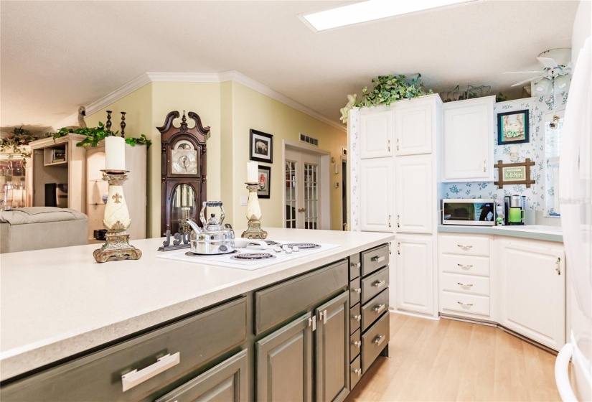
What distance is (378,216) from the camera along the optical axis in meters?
3.62

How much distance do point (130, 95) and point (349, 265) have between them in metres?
3.64

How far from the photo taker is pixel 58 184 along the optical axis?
5.05m

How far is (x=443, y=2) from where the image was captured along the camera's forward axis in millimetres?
2316

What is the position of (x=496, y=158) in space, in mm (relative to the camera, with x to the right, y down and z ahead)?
(2231, -474, 3748)

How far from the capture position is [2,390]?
1.74ft

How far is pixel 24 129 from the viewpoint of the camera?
656cm

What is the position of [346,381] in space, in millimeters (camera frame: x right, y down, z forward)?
(261, 939, 1757)

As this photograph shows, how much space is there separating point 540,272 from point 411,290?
1.14 meters

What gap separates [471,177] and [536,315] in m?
1.47

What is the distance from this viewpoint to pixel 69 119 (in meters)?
5.78

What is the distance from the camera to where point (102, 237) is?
3877mm

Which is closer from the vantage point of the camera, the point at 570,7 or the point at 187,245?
the point at 187,245

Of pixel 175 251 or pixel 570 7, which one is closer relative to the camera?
pixel 175 251

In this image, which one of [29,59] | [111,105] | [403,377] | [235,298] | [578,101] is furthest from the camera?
[111,105]

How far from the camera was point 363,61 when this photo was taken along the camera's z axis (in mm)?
3271

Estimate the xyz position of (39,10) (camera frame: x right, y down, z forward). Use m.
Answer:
(-1.89, -1.40, 2.48)

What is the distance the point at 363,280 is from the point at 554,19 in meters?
2.39

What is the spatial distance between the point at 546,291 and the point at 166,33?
361 centimetres

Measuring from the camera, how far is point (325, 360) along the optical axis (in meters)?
1.54

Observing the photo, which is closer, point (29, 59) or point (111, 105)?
point (29, 59)

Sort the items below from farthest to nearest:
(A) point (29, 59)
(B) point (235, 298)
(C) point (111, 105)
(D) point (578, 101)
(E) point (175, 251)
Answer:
1. (C) point (111, 105)
2. (A) point (29, 59)
3. (E) point (175, 251)
4. (B) point (235, 298)
5. (D) point (578, 101)

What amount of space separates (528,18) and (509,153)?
5.24 ft
